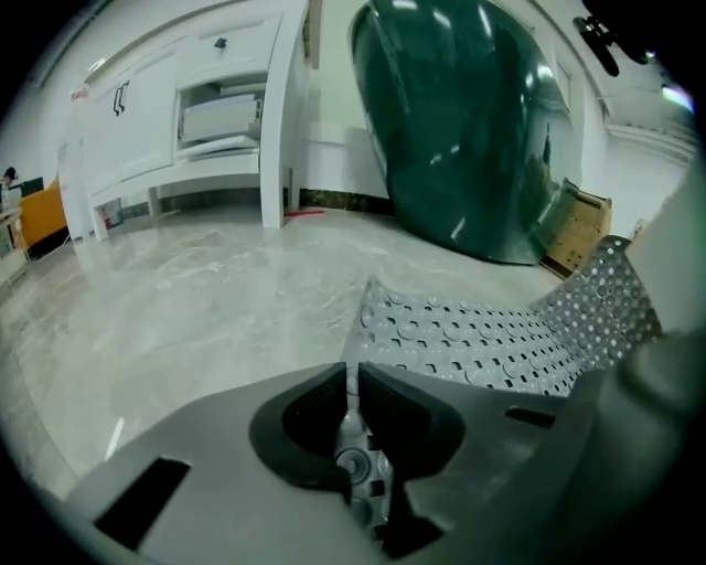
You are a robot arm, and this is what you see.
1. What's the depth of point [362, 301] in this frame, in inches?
8.2 inches
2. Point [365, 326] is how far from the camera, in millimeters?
173 millimeters
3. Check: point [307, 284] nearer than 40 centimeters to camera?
yes
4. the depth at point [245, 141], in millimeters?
311 millimeters
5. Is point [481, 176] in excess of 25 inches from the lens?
no
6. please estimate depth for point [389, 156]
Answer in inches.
17.0 inches
